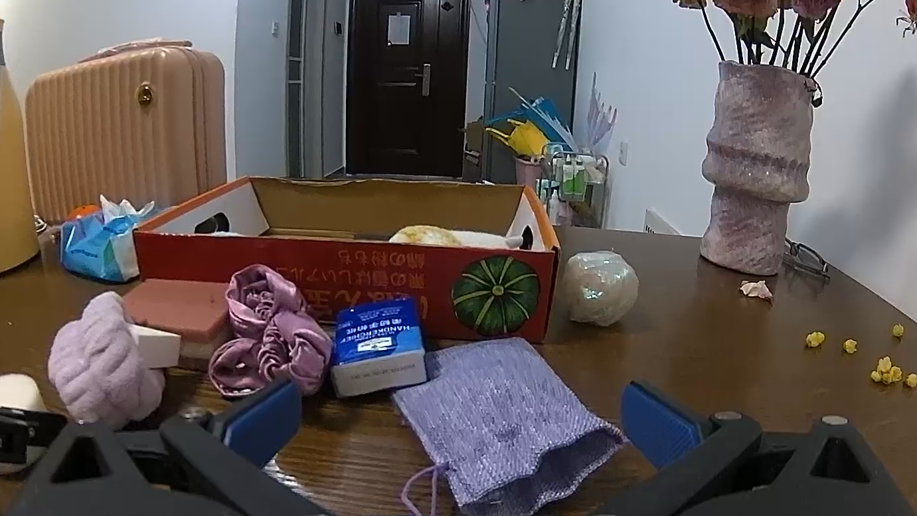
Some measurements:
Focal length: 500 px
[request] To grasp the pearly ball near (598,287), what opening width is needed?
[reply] Somewhere near 5.8 cm.
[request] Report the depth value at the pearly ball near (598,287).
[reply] About 35.2 cm.
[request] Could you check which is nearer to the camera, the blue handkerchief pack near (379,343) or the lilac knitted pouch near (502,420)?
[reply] The closer one is the lilac knitted pouch.
